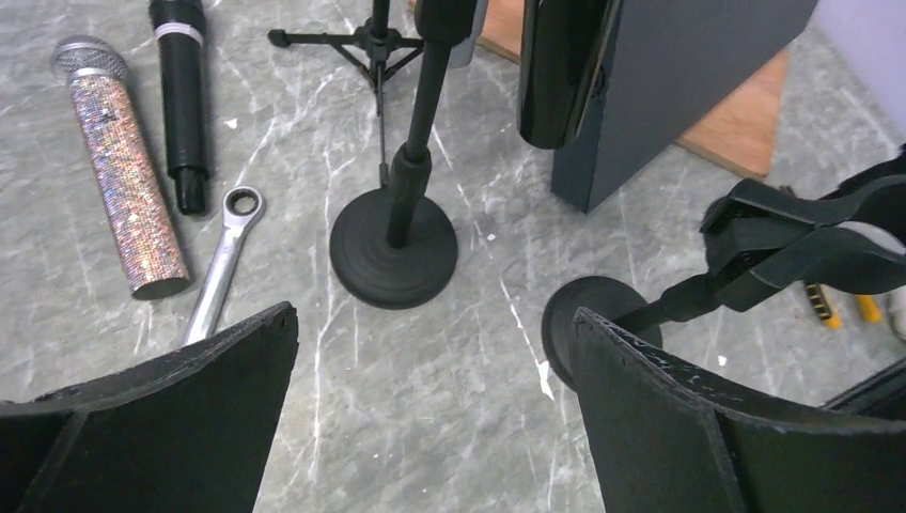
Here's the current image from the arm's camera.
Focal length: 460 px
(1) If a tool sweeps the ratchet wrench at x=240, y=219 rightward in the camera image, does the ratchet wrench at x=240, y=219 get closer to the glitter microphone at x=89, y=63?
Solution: no
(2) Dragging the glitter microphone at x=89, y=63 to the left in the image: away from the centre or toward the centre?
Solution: away from the centre
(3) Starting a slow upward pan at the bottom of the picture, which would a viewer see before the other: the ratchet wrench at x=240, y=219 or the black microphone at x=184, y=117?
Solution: the ratchet wrench
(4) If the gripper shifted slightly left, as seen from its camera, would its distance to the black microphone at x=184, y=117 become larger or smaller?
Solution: smaller
